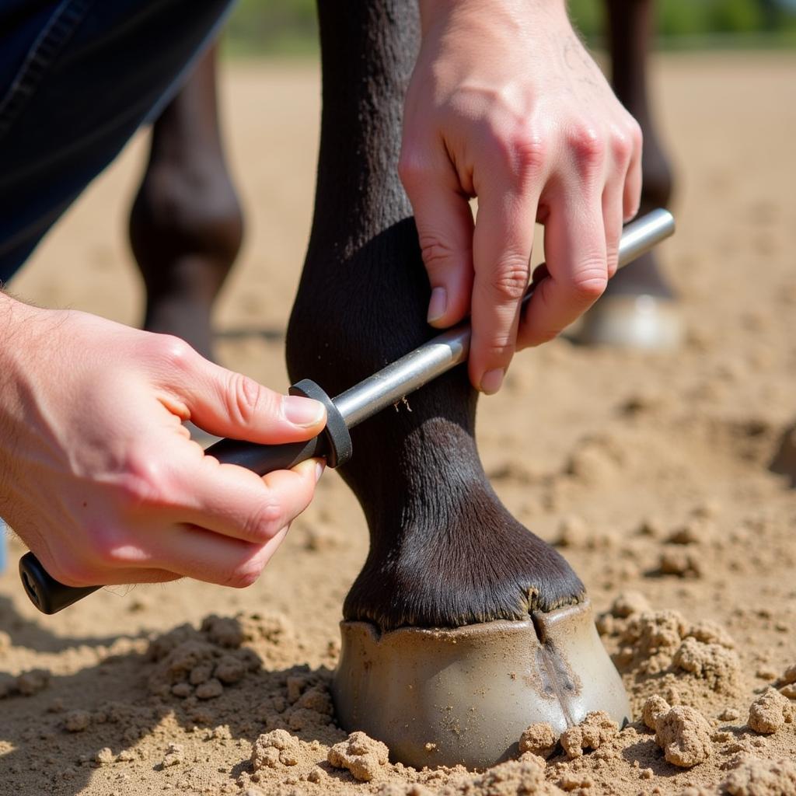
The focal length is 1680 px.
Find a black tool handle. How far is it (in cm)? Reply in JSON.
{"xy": [225, 453], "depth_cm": 69.4}
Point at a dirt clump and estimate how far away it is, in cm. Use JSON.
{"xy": [679, 732], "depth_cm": 72.9}
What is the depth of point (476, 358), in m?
0.787
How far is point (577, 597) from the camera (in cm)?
77.8
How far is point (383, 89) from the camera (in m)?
0.859
